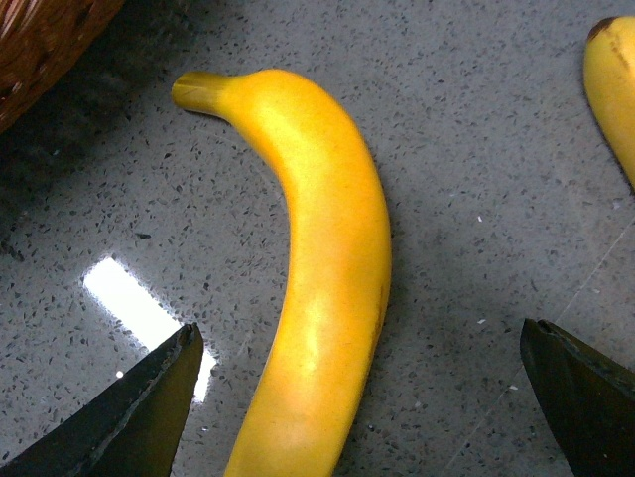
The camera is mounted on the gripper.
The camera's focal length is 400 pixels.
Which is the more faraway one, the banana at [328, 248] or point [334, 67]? point [334, 67]
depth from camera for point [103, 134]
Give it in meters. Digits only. 0.177
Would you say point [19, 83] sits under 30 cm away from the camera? yes
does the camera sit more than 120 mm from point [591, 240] yes
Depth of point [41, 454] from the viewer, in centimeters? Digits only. 6.0
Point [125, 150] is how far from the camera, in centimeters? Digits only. 17.6
